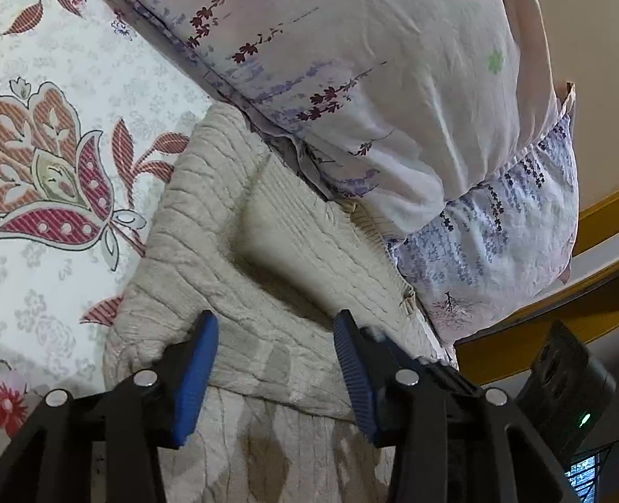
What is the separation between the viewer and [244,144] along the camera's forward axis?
0.192 metres

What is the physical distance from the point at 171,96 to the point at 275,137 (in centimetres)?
10.6

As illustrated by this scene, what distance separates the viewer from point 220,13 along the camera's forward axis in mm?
151

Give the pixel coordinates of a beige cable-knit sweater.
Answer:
[228,267]

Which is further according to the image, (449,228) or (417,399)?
(449,228)

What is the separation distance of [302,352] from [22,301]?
140mm

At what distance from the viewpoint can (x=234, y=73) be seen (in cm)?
19.5

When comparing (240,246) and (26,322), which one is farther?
(240,246)

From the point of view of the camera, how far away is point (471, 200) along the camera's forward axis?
405 mm

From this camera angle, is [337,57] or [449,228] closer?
[337,57]

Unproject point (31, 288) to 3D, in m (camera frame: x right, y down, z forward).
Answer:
(-0.088, 0.013, 0.070)

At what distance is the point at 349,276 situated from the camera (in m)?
0.266

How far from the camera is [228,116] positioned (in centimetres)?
18.3

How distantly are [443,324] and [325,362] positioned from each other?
0.469m

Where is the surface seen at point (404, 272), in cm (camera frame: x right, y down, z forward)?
(14.3, 3.1, 45.4)

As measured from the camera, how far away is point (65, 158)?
9.3 centimetres

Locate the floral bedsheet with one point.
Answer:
(0,166)

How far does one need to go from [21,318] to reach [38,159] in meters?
0.062

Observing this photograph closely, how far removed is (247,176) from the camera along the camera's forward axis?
0.610 ft
